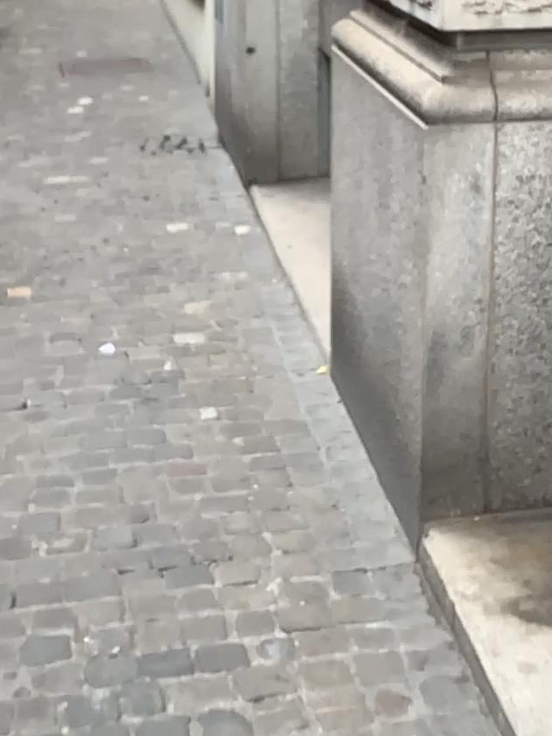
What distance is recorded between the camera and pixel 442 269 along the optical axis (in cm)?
276

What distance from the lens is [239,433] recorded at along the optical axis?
143 inches

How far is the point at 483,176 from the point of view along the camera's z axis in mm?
2709

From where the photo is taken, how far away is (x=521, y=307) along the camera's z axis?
2813 mm

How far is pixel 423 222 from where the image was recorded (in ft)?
9.25

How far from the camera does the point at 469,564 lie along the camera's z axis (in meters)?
2.81

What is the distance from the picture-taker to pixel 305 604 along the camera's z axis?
2.84 m

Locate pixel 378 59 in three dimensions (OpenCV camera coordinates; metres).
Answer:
(0.23, -0.68, 3.06)

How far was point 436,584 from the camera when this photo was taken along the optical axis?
278 centimetres

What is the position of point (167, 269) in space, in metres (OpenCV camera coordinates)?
(-0.38, -0.34, 4.93)

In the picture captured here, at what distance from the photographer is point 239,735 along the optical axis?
244cm
